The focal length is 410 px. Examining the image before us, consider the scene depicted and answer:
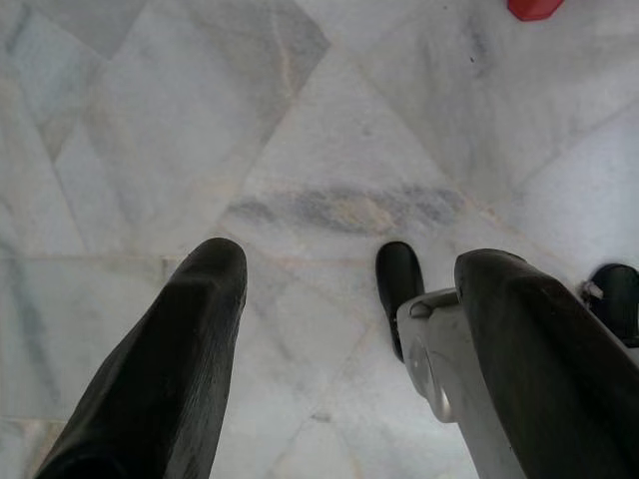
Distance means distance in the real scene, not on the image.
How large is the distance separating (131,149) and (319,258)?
0.39 metres

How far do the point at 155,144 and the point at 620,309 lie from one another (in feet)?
2.58

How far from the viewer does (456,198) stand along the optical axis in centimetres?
63.3

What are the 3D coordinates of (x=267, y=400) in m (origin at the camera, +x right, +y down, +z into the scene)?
(-0.095, 0.278, 0.685)

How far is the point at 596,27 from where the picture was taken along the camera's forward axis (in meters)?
0.60

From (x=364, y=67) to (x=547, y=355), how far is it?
0.65 metres

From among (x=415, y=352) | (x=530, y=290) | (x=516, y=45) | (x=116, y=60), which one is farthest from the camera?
(x=116, y=60)

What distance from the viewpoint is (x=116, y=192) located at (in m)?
0.72

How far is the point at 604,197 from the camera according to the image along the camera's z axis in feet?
1.99

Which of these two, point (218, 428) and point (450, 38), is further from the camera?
point (450, 38)

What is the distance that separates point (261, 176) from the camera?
0.68 meters

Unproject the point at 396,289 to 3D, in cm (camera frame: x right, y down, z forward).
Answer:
(11.2, 7.9, 61.1)

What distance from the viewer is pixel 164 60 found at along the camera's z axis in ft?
2.29

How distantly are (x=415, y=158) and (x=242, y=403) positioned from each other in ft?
1.66

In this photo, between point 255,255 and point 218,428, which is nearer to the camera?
point 218,428

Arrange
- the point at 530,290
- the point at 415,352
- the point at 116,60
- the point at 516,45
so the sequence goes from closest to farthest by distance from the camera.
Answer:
1. the point at 530,290
2. the point at 415,352
3. the point at 516,45
4. the point at 116,60

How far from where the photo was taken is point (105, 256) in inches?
28.72

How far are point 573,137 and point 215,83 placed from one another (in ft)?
1.90

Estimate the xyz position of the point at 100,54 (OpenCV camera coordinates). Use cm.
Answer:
(-39.8, -32.8, 71.7)

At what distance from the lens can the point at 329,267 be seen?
66.2cm

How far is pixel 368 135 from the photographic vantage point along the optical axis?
0.65 metres

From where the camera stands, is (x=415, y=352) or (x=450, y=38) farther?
(x=450, y=38)

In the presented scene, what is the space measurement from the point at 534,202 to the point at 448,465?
0.44m
